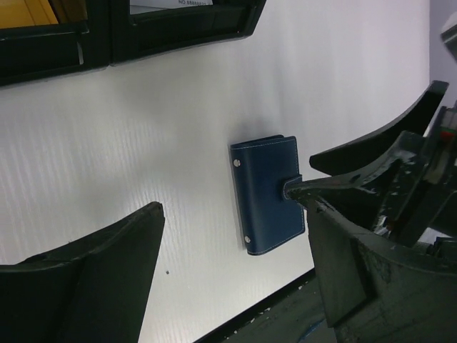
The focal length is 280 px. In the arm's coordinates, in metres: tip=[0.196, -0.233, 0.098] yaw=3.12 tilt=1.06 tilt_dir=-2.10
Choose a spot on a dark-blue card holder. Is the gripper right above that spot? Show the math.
Dark-blue card holder: at (265, 162)
Going straight down, the gripper lands at: (162, 196)
Error right in the picture ≈ 0.095 m
Error up in the picture ≈ 0.028 m
Picture right, in the arm's axes = (cos(yaw), sin(yaw)) = (cos(3.12), sin(3.12)) = (-1.000, 0.022)
Picture up, in the arm's axes = (-sin(yaw), cos(yaw)) = (-0.022, -1.000)
Move = error right · picture right + error up · picture up = 0.095 · (-1.000, 0.022) + 0.028 · (-0.022, -1.000) = (-0.096, -0.026) m
New position = tip + move = (0.196, -0.233) + (-0.096, -0.026) = (0.100, -0.259) m
Distance to move = √((-0.096)² + (-0.026)²) = 0.099 m
Lined up (within 0.02 m)? 0.099 ≥ 0.02, so no
